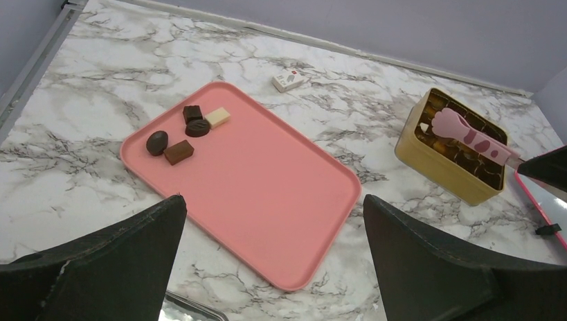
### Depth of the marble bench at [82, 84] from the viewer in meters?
roughly 0.45 metres

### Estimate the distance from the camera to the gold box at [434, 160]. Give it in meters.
roughly 0.51 metres

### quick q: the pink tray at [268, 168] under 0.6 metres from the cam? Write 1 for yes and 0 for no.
1

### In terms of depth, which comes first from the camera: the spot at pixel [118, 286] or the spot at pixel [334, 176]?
the spot at pixel [118, 286]

